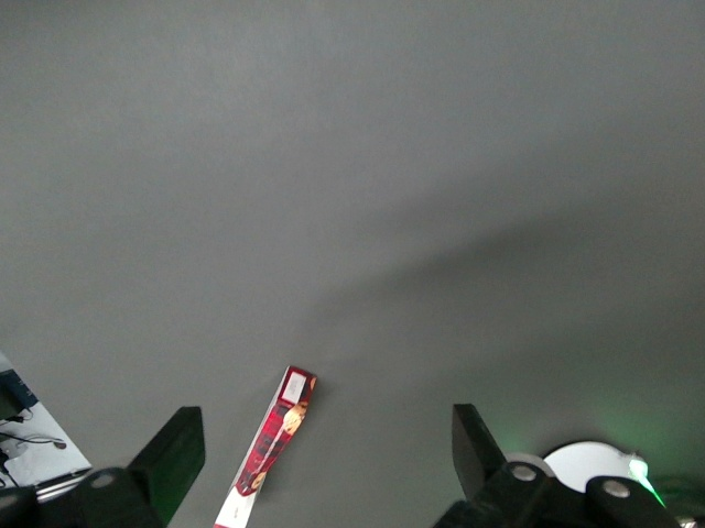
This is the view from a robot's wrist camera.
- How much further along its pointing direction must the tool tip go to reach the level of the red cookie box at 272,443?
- 32.3 cm
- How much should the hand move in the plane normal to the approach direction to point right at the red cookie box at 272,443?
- 8.7 cm to the left, 21.5 cm down
